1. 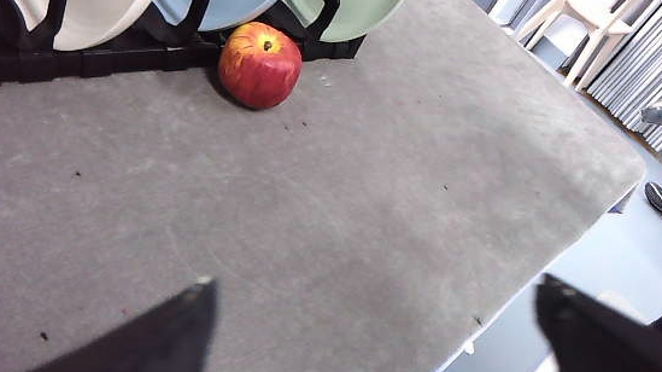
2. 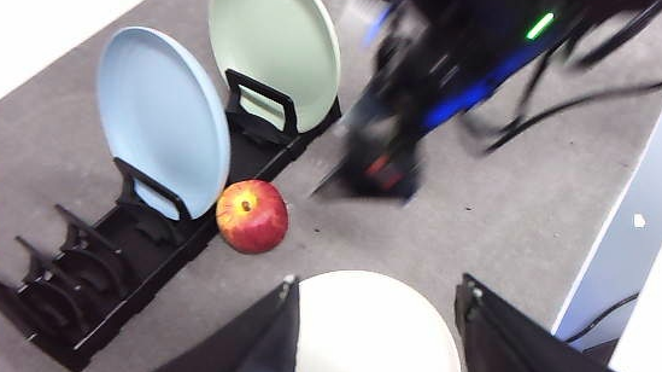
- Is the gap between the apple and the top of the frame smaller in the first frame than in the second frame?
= yes
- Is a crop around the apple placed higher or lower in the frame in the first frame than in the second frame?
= higher
